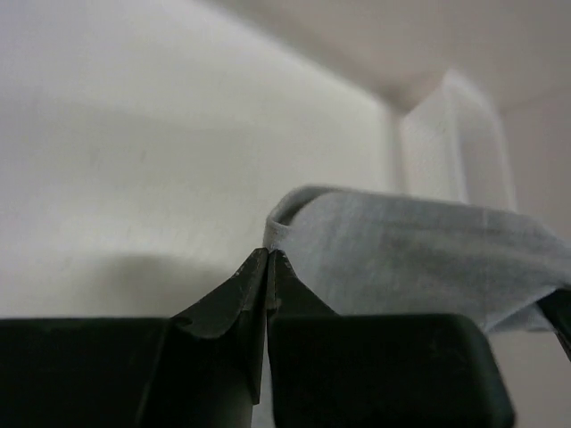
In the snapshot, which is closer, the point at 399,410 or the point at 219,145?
the point at 399,410

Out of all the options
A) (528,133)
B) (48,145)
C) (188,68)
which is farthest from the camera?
(528,133)

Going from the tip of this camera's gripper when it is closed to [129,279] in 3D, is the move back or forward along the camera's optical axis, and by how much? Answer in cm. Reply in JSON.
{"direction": "forward", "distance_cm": 16.2}

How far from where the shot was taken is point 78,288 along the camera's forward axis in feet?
0.934

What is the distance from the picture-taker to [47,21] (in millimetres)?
309

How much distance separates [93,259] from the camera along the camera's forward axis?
0.295m

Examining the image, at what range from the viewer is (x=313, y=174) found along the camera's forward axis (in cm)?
49.6

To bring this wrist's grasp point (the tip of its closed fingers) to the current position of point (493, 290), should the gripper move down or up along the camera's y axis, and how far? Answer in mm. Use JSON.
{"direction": "down", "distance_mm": 27}

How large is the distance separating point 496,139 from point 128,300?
0.759 m

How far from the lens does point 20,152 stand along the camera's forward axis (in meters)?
0.277

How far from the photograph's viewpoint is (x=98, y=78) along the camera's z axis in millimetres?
328

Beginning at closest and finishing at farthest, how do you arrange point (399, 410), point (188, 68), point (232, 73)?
point (399, 410)
point (188, 68)
point (232, 73)

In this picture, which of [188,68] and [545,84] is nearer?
[188,68]

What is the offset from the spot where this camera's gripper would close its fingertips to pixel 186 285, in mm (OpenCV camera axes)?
(-86, 50, 195)

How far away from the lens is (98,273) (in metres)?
0.296

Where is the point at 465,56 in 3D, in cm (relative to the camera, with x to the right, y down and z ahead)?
(29.0, -25.3, 53.5)

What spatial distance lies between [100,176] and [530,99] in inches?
29.88

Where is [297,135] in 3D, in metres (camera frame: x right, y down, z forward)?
(0.026, -0.117, 0.490)

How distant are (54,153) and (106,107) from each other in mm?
67

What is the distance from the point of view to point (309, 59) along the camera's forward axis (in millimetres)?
526

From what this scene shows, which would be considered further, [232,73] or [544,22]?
[544,22]

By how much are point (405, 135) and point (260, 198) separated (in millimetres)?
354

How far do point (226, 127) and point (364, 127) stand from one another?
0.290 m

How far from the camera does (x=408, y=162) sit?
0.625 m

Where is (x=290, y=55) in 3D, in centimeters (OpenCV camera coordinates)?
(1.7, -24.0, 50.9)

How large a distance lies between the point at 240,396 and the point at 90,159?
0.304 metres

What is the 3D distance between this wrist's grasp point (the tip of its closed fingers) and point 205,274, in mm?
226
